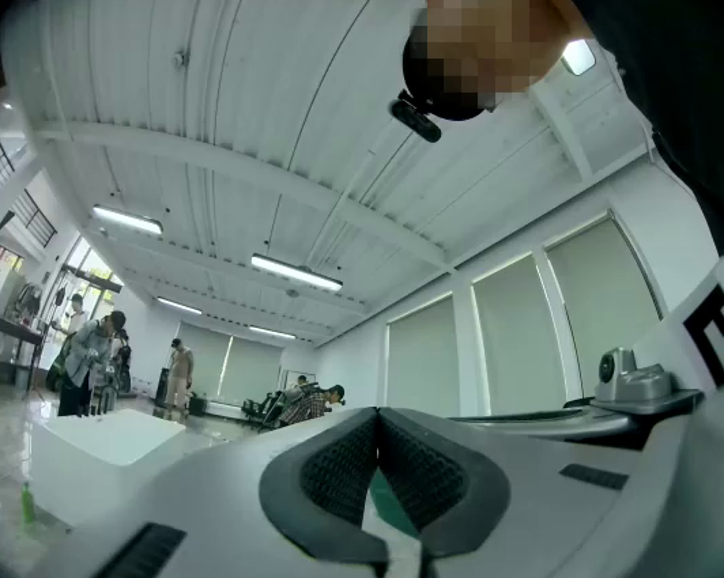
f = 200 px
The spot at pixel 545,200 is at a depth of 148.1 cm.
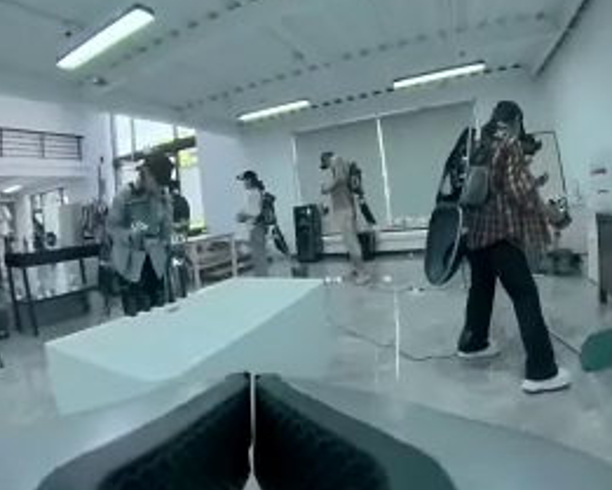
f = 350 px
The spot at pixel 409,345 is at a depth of 252.5 cm.
